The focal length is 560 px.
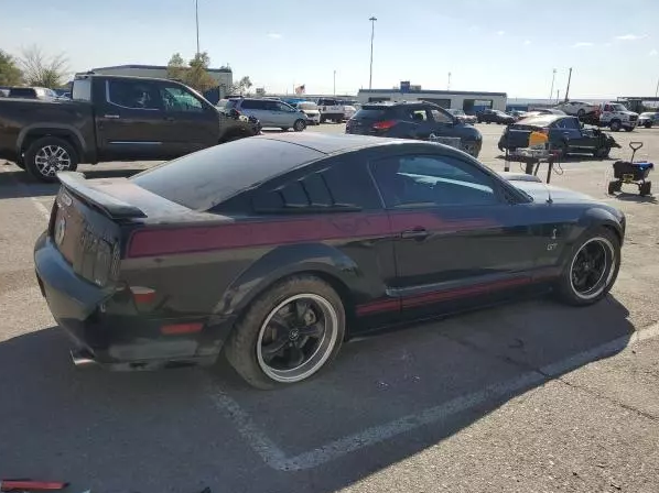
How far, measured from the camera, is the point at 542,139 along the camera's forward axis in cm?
838

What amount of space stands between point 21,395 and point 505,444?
8.55 feet

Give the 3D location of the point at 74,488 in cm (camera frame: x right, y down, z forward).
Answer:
(-110, 104, 238)

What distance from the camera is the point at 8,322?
155 inches

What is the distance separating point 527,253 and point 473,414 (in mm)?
1591

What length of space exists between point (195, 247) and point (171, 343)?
51 centimetres

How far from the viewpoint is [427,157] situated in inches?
152

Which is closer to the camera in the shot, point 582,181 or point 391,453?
point 391,453

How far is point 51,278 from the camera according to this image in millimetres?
3036

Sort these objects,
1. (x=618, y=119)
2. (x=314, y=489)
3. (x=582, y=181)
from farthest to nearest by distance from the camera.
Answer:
(x=618, y=119) → (x=582, y=181) → (x=314, y=489)

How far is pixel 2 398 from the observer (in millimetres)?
2992

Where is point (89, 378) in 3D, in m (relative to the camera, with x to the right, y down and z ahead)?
(-1.41, 0.78, 3.25)

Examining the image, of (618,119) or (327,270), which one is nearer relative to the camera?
(327,270)

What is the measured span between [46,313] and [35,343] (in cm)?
54

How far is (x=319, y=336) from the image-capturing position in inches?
132

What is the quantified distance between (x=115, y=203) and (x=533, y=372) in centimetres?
276

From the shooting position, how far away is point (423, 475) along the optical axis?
8.48 feet

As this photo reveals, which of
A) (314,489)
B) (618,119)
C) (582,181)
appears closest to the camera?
(314,489)

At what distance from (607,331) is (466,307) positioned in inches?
49.1

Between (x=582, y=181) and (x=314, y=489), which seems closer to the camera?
(x=314, y=489)

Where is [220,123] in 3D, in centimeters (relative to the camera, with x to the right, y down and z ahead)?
(-219, -248, 1123)

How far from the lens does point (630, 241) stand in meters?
7.28

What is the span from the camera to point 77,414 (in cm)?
290
